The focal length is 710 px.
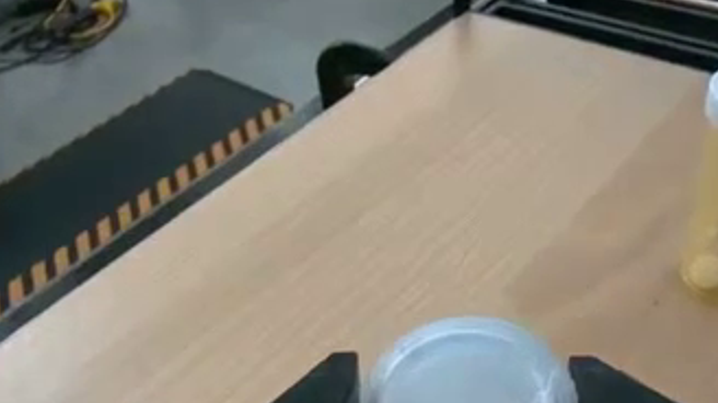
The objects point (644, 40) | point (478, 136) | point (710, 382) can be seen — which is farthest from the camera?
point (644, 40)

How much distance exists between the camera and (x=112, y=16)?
9.014ft

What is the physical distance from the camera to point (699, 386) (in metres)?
0.168

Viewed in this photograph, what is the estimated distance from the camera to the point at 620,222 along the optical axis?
216 millimetres

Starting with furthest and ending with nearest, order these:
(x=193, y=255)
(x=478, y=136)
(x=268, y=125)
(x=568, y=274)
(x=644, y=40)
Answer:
(x=268, y=125) > (x=644, y=40) > (x=478, y=136) > (x=193, y=255) > (x=568, y=274)

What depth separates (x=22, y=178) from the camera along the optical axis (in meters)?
2.045

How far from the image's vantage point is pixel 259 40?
2450 mm

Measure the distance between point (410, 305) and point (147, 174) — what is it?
1845 mm

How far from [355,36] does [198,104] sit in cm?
56.1

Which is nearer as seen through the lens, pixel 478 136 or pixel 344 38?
pixel 478 136

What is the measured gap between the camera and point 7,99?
2415mm

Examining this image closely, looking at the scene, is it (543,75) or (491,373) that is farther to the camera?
(543,75)

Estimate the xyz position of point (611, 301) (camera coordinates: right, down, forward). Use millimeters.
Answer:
(71, 28, 194)

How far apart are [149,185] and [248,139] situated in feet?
0.959

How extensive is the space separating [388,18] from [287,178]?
2.249 m

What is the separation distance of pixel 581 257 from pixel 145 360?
0.433ft

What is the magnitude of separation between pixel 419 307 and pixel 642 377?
6.4 cm

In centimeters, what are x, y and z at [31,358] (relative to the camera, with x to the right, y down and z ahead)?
(-9.8, 4.7, 21.4)

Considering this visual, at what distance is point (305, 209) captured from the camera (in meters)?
0.248

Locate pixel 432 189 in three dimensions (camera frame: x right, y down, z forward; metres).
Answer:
(0.026, -0.004, 0.244)

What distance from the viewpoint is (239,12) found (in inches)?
103.86

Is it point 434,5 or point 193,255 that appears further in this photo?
point 434,5

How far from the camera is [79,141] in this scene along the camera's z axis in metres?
2.149
